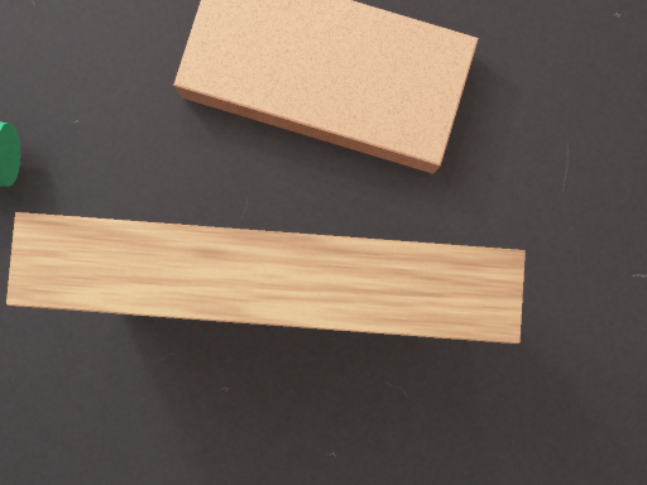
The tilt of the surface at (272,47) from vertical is 90°.
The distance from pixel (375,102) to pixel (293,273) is 14.7 centimetres.
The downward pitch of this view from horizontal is 86°.
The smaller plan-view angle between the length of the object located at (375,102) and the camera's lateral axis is 17°.
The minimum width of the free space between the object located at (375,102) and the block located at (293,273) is 4.5 centimetres.
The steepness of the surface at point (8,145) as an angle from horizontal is 90°.
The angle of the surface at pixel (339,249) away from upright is 90°.
